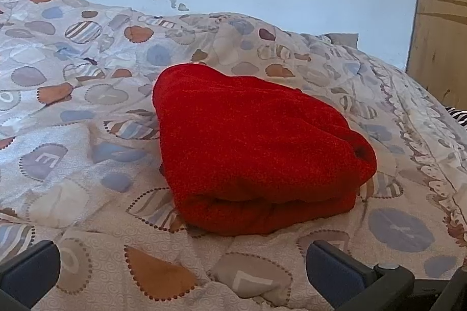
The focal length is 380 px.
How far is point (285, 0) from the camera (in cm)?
153.4
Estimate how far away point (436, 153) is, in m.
0.509
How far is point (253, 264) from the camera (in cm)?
29.8
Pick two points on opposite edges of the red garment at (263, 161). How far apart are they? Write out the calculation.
Physical size: about 20.2 cm
Opposite edges: (159, 137), (361, 185)
Apparent size = sqrt((361 - 159)^2 + (185 - 137)^2) = 208 px
